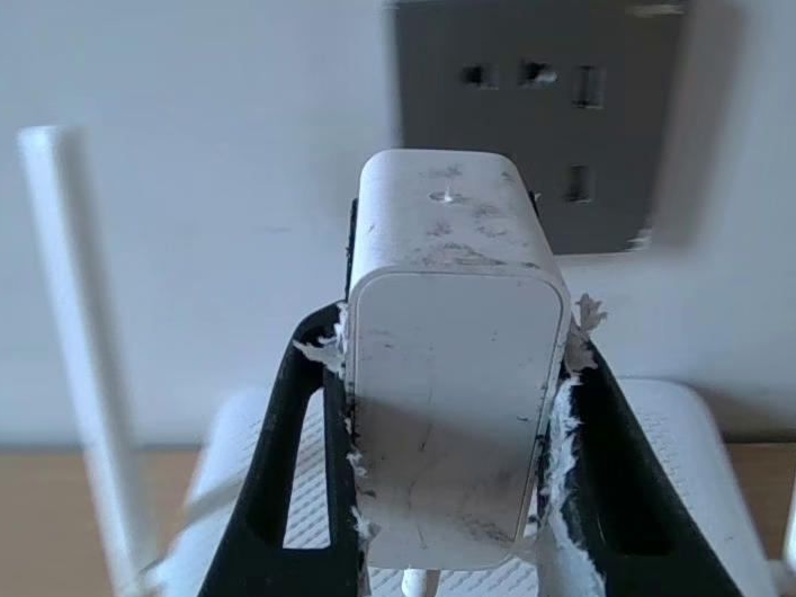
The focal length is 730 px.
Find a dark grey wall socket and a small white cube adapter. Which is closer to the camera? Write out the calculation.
Dark grey wall socket: pixel (535, 68), depth ≈ 22.4 cm
Small white cube adapter: pixel (455, 330), depth ≈ 9.7 cm
Compare the depths: 9.7 < 22.4
Closer: small white cube adapter
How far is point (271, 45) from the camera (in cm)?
22.9
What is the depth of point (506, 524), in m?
0.11
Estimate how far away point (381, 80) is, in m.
0.23
